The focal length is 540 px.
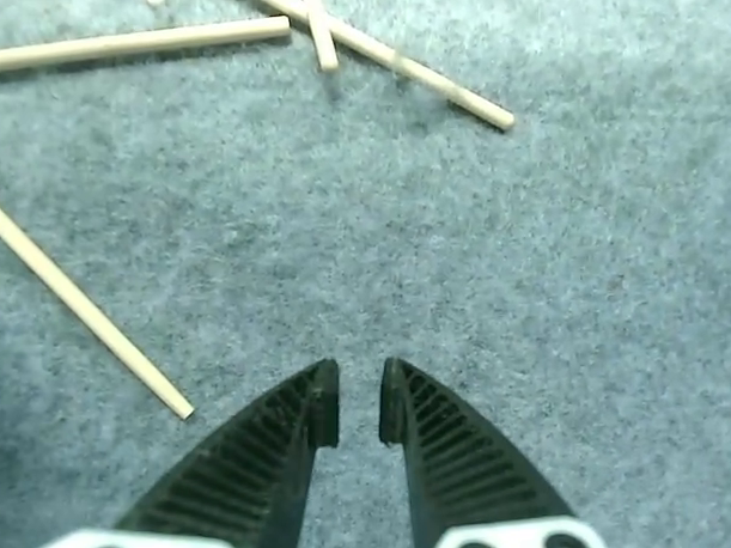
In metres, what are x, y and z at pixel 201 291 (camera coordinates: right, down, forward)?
(-0.052, 0.006, 0.174)

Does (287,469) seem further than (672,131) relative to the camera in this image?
No

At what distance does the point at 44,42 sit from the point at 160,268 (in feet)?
0.27

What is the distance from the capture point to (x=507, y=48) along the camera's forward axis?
189 millimetres

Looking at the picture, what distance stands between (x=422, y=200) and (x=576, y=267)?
0.190ft

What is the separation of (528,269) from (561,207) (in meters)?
0.03

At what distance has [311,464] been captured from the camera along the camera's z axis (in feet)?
0.37

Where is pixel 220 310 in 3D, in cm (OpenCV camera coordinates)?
(-4.6, 1.2, 17.4)

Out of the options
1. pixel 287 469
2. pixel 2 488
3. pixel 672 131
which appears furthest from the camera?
pixel 672 131

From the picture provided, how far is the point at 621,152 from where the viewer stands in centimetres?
18.9

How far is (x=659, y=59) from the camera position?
19.3 cm

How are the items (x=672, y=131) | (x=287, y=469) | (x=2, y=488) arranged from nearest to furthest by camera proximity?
(x=287, y=469) < (x=2, y=488) < (x=672, y=131)

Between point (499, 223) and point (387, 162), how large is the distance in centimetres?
4.4

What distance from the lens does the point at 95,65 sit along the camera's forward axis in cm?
17.6

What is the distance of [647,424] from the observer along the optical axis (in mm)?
183

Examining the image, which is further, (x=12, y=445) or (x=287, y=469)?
(x=12, y=445)

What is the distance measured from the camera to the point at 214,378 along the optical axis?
0.17m

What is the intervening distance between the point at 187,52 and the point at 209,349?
9.8 cm

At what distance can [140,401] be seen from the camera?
0.17 meters

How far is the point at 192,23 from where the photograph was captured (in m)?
0.18

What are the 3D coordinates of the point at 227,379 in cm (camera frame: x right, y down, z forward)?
(-4.4, 3.4, 17.3)

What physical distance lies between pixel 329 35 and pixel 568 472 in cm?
16.4
